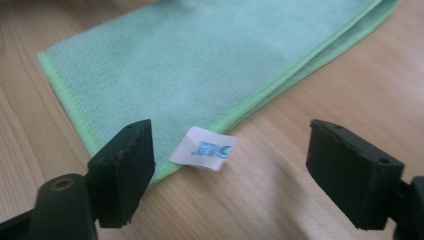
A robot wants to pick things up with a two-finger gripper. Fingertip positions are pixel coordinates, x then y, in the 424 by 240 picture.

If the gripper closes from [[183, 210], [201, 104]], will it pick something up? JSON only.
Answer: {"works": true}

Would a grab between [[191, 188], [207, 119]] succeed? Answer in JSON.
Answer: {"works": true}

